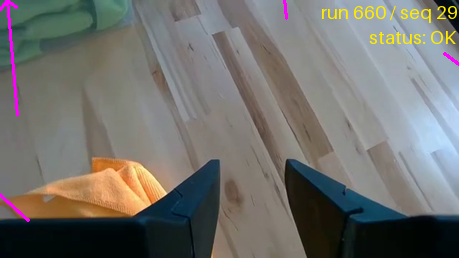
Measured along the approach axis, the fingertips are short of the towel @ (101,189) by 11 cm.
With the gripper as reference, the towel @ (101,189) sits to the left.
